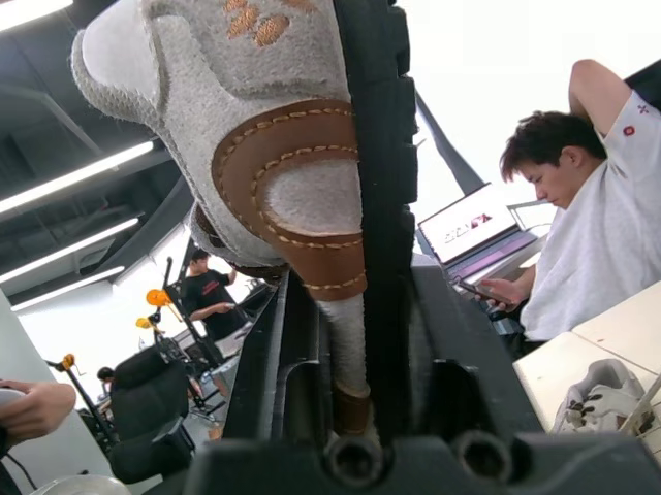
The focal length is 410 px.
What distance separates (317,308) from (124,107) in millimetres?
55

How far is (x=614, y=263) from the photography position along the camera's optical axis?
2.772ft

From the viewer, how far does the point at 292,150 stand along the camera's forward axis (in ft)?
0.21

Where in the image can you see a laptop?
(470, 228)

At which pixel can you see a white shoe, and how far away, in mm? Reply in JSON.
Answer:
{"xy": [604, 396], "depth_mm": 393}

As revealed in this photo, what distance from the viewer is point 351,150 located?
6.8 centimetres

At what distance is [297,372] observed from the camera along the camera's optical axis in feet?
0.20

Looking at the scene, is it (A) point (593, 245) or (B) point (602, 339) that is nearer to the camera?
(B) point (602, 339)

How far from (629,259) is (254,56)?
100.1cm

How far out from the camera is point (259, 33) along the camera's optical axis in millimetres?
66

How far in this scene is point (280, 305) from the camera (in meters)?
0.07

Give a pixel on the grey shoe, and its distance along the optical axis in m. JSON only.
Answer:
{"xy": [208, 93], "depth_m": 0.068}

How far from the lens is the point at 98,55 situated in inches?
3.00

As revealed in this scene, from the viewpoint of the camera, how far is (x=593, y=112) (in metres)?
0.86

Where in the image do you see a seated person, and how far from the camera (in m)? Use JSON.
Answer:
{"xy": [589, 237], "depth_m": 0.877}

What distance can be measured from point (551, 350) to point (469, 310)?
2.172 ft

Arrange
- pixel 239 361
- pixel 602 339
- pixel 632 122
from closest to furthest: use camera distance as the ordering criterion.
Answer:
pixel 239 361
pixel 602 339
pixel 632 122

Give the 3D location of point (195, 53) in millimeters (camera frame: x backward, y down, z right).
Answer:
(-69, -33, -23)

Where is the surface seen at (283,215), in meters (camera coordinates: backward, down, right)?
(-0.068, -0.005, -0.008)

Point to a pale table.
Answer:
(558, 365)

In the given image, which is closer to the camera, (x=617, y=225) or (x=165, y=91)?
(x=165, y=91)
